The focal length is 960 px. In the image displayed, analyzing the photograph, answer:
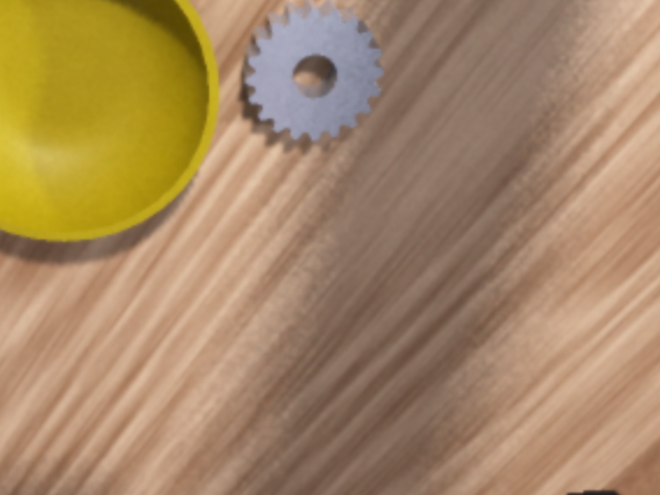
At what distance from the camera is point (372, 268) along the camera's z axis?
34.9 cm

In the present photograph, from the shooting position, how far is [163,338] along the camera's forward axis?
1.152 feet

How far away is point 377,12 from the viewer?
0.305 meters

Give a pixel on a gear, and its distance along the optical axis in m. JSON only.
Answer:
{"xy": [312, 40], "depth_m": 0.293}

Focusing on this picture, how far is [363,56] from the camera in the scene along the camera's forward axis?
0.298 m

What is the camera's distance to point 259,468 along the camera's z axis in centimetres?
38.7

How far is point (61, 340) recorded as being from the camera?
1.133ft

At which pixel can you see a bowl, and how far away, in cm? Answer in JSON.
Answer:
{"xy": [52, 82], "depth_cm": 29.5}

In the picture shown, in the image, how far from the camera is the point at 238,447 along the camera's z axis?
38.0 centimetres
